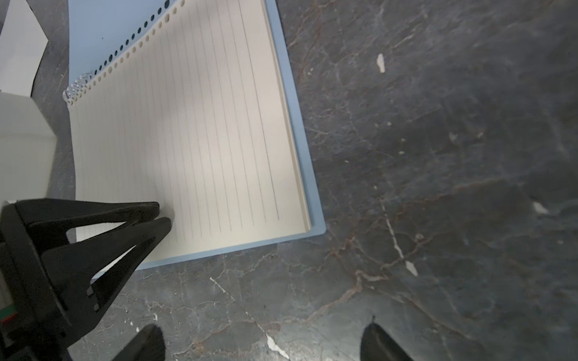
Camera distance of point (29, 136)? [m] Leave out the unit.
0.083
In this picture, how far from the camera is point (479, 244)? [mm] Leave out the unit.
115
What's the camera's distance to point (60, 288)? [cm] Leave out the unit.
12.1
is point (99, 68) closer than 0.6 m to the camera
Yes.
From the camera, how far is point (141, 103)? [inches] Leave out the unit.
8.9
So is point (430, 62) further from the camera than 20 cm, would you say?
No.
